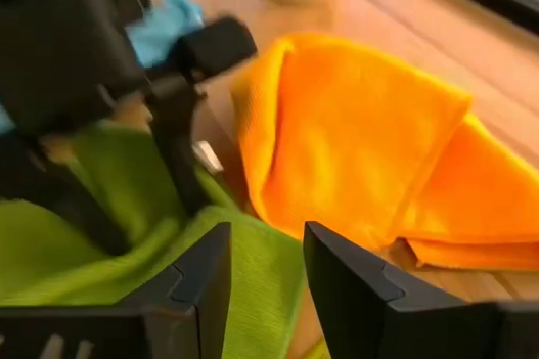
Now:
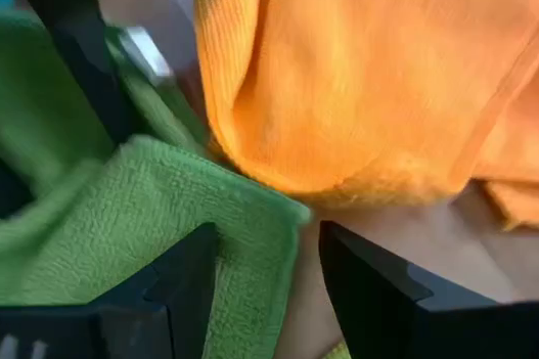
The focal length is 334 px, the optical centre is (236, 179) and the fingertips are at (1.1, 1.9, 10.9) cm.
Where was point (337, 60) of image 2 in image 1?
[323, 169]
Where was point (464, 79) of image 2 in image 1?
[392, 181]
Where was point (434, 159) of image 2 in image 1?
[378, 225]
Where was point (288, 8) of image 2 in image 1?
[294, 133]
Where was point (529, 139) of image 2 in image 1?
[428, 215]
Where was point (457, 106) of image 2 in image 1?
[389, 197]
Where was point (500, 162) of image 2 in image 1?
[413, 228]
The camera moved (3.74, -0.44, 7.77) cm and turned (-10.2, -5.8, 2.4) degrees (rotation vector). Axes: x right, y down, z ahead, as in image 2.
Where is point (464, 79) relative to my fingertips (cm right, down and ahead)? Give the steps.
In image 1: (392, 181)
Lens distortion: small
Without the rotation = (392, 181) rotated by (10.2, 5.8, -2.4) degrees = (437, 112)
Shift in y = 112 - 79 = 33 px
Pixels from centre = 112 - 179 = -67 px
Depth = (focal length * move down - pixels from centre * move ahead) / shift = (334 * (-0.44) - (-67) * 7.77) / 33 = (-146.96 - (-520.59)) / 33 = 373.63 / 33 = 11.3 cm
Right of the camera = (x - centre x) * depth / focal length = (464 - 236) * 11.3 / 334 = 7.7 cm
Down from the camera = (y - centre y) * depth / focal length = (79 - 179) * 11.3 / 334 = -3.4 cm
From the fingertips = (right, down, depth) - fingertips = (7.7, -3.4, 11.3) - (1.1, 1.9, 10.9) = (6.6, -5.3, 0.4) cm
Between the fingers? no
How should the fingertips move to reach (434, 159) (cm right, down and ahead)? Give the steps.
In image 1: (378, 225)
Lens distortion: small, but the point shifts too little to triangulate reliably
Depth: about 10.9 cm
Right of the camera = (x - centre x) * depth / focal length = (434 - 236) * 10.9 / 334 = 6.5 cm
Down from the camera = (y - centre y) * depth / focal length = (159 - 179) * 10.9 / 334 = -0.7 cm
From the fingertips = (right, down, depth) - fingertips = (6.5, -0.7, 10.9) - (1.1, 1.9, 10.9) = (5.4, -2.6, 0.0) cm
Between the fingers? no
